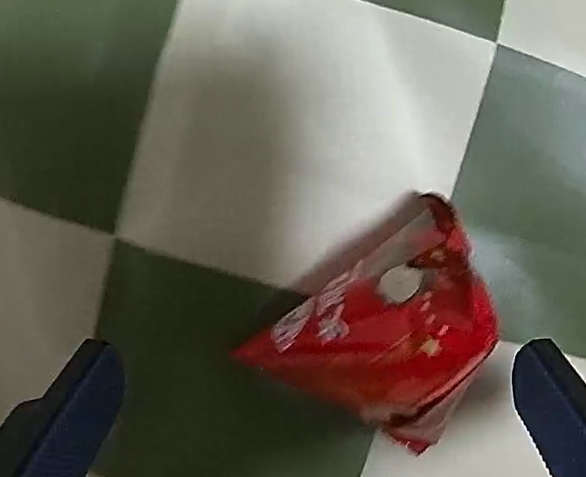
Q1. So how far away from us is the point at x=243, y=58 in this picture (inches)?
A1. approximately 5.1 inches

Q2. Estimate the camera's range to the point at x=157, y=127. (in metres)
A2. approximately 0.133 metres

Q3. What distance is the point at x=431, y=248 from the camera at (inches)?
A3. approximately 4.8 inches

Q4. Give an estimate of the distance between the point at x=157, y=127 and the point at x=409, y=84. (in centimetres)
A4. approximately 6.6 centimetres

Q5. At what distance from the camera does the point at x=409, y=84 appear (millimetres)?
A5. approximately 134 millimetres

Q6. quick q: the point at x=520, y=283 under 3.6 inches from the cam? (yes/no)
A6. no

